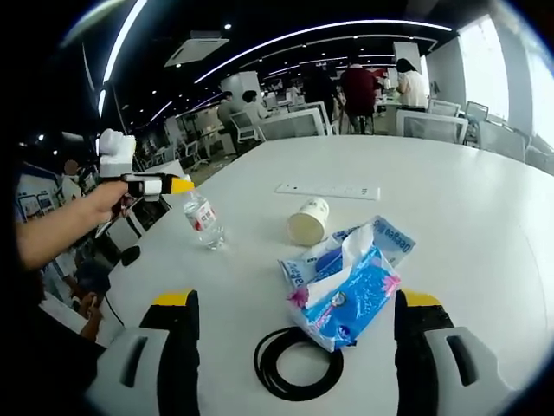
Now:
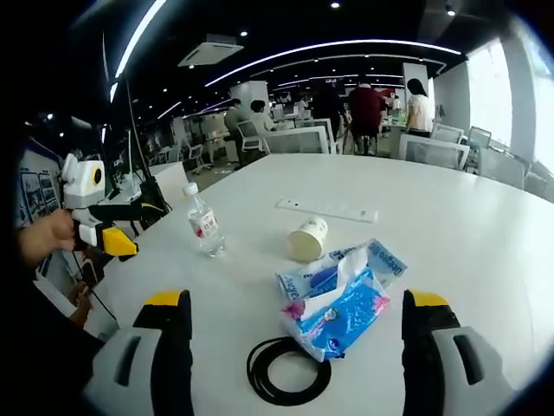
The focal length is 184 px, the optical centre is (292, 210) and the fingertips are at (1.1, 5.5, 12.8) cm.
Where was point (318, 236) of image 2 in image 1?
[319, 217]
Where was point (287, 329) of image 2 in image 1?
[293, 319]
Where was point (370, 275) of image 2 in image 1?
[377, 253]
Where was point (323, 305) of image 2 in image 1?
[329, 290]
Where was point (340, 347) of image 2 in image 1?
[351, 334]
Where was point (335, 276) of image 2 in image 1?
[340, 257]
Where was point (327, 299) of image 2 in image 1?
[333, 283]
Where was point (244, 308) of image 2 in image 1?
[248, 299]
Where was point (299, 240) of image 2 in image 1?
[300, 223]
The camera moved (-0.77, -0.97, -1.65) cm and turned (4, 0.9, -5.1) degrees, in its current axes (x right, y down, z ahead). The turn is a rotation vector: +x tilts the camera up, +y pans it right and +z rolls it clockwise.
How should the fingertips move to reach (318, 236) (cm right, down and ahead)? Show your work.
Same point in image 1: (319, 217)
Lens distortion: small
Without the rotation = (319, 217) rotated by (-4, -0.9, 5.1) degrees = (315, 232)
Shift in y = 232 - 236 = -4 px, too small to triangulate
Estimated depth ~ 34.4 cm
Right of the camera = (x - centre x) * depth / focal length = (318 - 292) * 34.4 / 184 = 4.9 cm
Down from the camera = (y - centre y) * depth / focal length = (236 - 210) * 34.4 / 184 = 4.9 cm
From the fingertips = (right, down, depth) - fingertips = (4.9, 4.9, 34.4) - (1.1, 5.5, 12.8) = (3.8, -0.6, 21.6) cm
If I closed now, would that point be between the fingertips? no
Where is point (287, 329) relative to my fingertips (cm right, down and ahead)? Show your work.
Same point in image 1: (293, 319)
Lens distortion: too large to triangulate
Estimated depth ~ 23.4 cm
Right of the camera ~ -0.8 cm
Down from the camera ~ 18.0 cm
From the fingertips = (right, down, depth) - fingertips = (-0.8, 18.0, 23.4) - (1.1, 5.5, 12.8) = (-1.9, 12.5, 10.6) cm
If I closed now, would that point be between the fingertips? no
